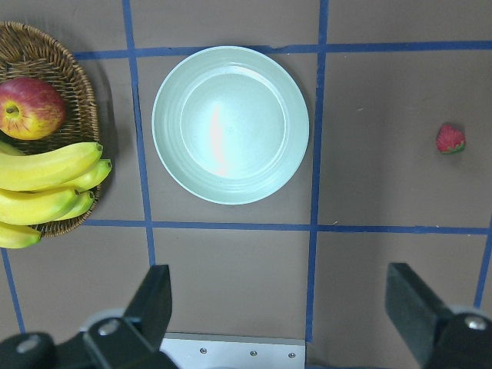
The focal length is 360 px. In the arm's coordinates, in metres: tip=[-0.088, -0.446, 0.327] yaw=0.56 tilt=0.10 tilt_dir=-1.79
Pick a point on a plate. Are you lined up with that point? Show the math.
Plate: at (231, 119)
Going straight down, the gripper lands at: (284, 145)
Error right in the picture ≈ -0.067 m
Error up in the picture ≈ 0.034 m
Picture right, in the arm's axes = (cos(yaw), sin(yaw)) = (cos(0.56), sin(0.56)) = (0.847, 0.531)
Picture up, in the arm's axes = (-sin(yaw), cos(yaw)) = (-0.531, 0.847)
Move = error right × picture right + error up × picture up = -0.067 × (0.847, 0.531) + 0.034 × (-0.531, 0.847) = (-0.075, -0.007) m
Goal = tip + move = (-0.088, -0.446) + (-0.075, -0.007) = (-0.163, -0.453) m
Length of the move = √((-0.075)² + (-0.007)²) = 0.075 m
Lined up (within 0.02 m)? 0.075 ≥ 0.02, so no
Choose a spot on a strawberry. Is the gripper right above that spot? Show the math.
Strawberry: at (450, 141)
Going straight down, the gripper lands at: (284, 145)
Error right in the picture ≈ 0.199 m
Error up in the picture ≈ 0.007 m
Picture right, in the arm's axes = (cos(yaw), sin(yaw)) = (cos(0.56), sin(0.56)) = (0.847, 0.531)
Picture up, in the arm's axes = (-sin(yaw), cos(yaw)) = (-0.531, 0.847)
Move = error right × picture right + error up × picture up = 0.199 × (0.847, 0.531) + 0.007 × (-0.531, 0.847) = (0.165, 0.112) m
Goal = tip + move = (-0.088, -0.446) + (0.165, 0.112) = (0.077, -0.334) m
Length of the move = √(0.165² + 0.112²) = 0.199 m
Lined up (within 0.02 m)? 0.199 ≥ 0.02, so no
